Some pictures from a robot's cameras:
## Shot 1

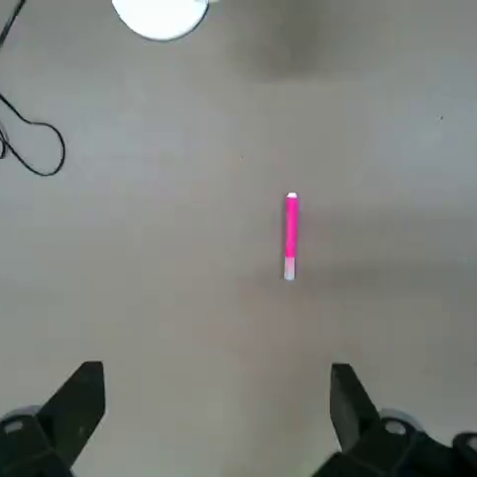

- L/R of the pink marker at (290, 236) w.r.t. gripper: Right
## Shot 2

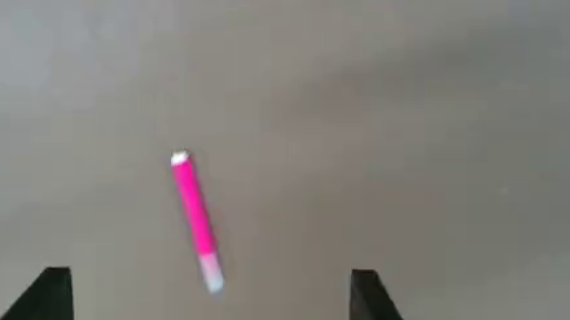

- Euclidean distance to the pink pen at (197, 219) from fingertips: 11.7 inches
